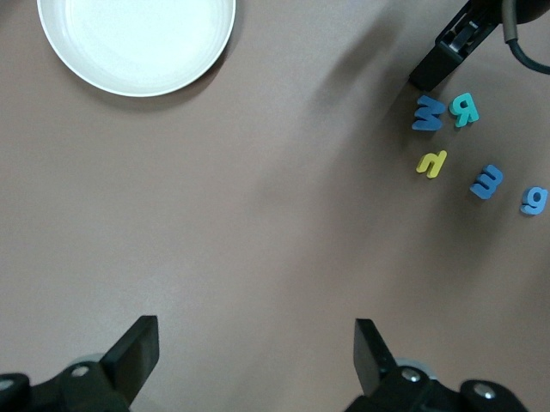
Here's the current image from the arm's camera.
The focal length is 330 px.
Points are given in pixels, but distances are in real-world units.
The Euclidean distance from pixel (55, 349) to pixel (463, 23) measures 528 mm.
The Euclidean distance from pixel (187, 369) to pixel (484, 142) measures 435 mm.
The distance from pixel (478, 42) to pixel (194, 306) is 386 mm.
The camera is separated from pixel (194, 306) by 373 mm.
